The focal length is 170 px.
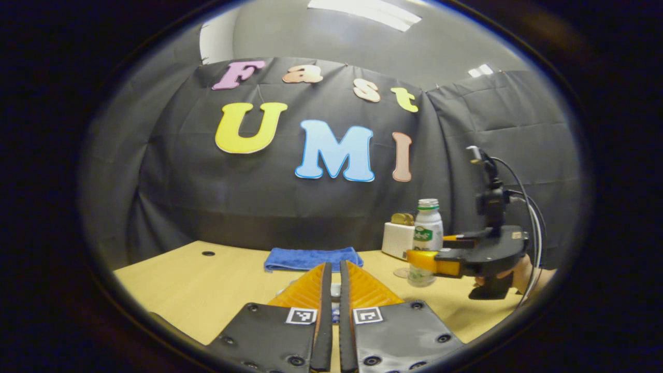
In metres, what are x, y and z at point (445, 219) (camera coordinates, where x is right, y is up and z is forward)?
(0.680, -0.191, 0.820)

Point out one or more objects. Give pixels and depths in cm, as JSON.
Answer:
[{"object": "blue cloth", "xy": [313, 257], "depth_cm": 57.4}]

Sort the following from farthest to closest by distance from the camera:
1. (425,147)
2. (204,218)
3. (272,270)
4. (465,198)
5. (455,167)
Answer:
(425,147) → (455,167) → (465,198) → (204,218) → (272,270)

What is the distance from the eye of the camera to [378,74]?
961mm

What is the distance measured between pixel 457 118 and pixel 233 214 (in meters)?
1.48

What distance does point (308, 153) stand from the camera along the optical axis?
2.401 ft

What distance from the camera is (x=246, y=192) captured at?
2.131ft

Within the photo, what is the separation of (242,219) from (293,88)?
0.85 metres

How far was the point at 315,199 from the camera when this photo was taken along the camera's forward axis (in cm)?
71.8

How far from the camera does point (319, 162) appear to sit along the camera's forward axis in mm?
741

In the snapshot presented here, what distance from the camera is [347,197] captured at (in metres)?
0.75

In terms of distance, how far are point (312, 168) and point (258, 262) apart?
50.2 cm

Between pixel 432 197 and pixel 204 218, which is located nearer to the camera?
pixel 204 218

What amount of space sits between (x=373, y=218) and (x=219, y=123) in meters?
0.96

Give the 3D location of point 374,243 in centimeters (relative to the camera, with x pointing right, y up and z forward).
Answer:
(21.0, -29.4, 77.6)

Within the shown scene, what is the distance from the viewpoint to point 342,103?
0.82 metres

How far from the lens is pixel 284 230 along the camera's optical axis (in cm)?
68.1

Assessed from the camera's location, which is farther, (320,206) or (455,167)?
(455,167)
